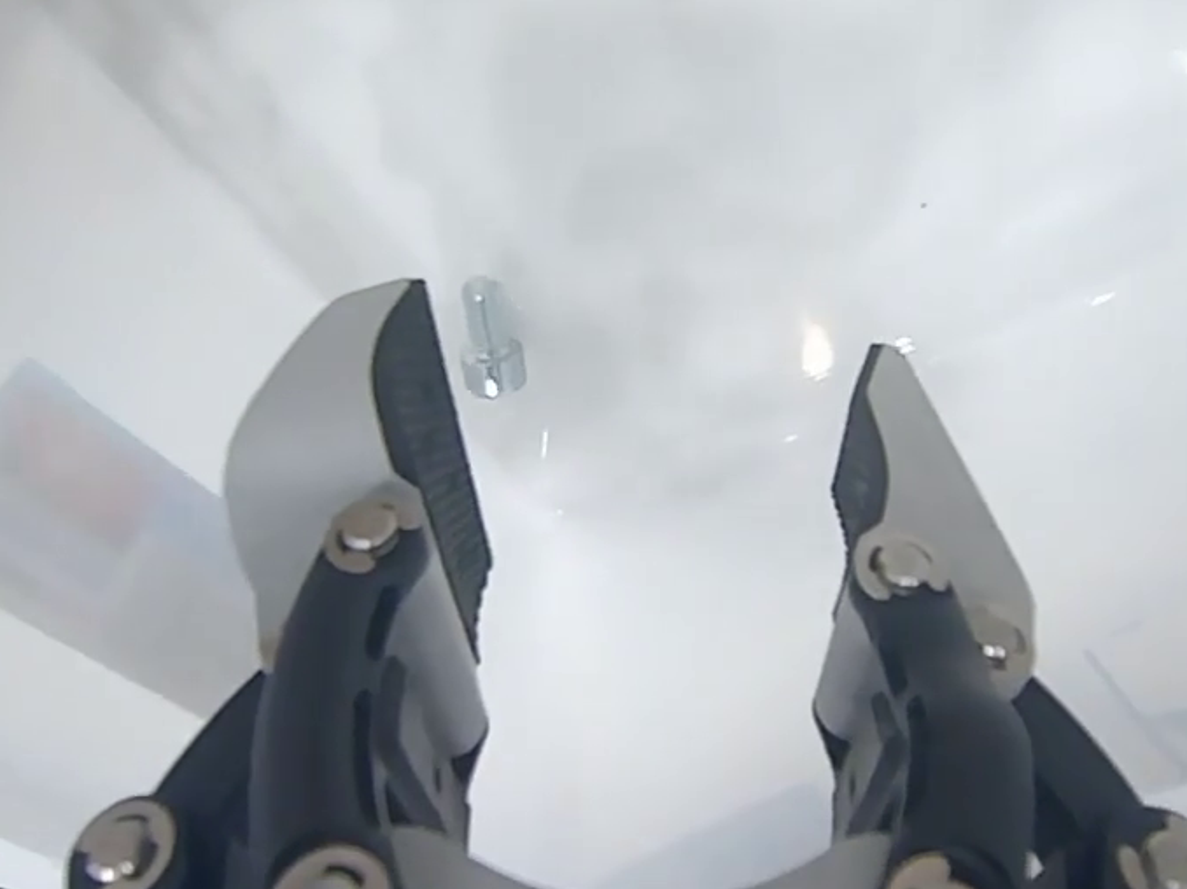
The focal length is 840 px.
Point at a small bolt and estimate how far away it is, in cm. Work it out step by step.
Pixel: (494, 338)
Opposite edges: (494, 280), (494, 398)
Apparent span = 398 - 280 = 118 px
Actual span ≈ 2.5 cm
Distance = focal length · actual span / apparent span = 840 · 2.5 / 118 = 17.8 cm
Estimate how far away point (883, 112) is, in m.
0.149
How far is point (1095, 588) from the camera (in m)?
0.243
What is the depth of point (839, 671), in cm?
9.3
